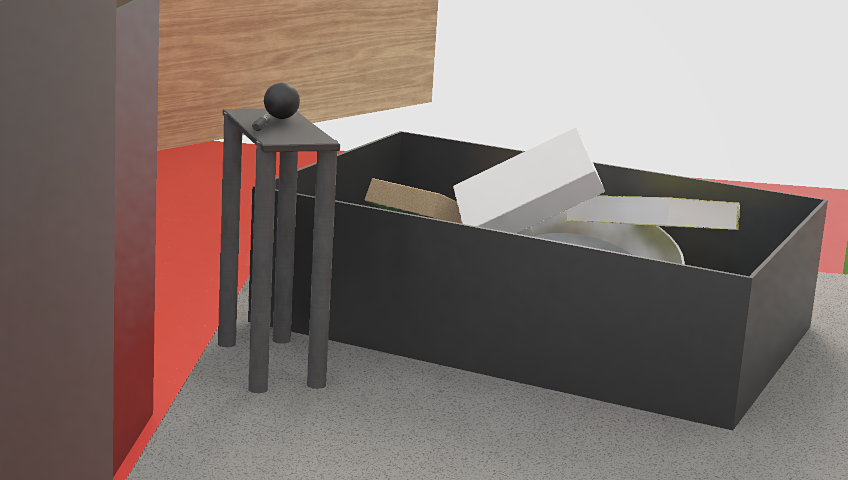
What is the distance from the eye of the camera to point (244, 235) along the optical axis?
5336mm

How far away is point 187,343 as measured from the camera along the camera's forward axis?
14.057 feet

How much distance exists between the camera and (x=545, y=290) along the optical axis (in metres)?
1.705

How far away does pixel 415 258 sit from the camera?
69.52 inches

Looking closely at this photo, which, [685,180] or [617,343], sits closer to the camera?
[617,343]

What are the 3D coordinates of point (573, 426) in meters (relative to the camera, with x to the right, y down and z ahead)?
(0.157, 0.196, 1.633)

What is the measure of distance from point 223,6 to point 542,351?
16.628 feet

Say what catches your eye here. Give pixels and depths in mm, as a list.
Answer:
- book (657,212): 1819 mm

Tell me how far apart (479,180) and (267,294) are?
373mm

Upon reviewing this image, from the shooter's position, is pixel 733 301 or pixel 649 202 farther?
pixel 649 202

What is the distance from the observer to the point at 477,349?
175.8cm

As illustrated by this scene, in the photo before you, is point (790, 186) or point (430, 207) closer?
point (430, 207)

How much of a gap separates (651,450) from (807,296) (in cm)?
45.4

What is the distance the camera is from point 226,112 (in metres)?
1.727

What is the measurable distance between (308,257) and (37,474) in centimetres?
50.0

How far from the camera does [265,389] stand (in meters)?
1.670

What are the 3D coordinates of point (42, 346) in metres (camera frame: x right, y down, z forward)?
(-0.490, 0.137, 1.992)

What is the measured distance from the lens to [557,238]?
201.4cm
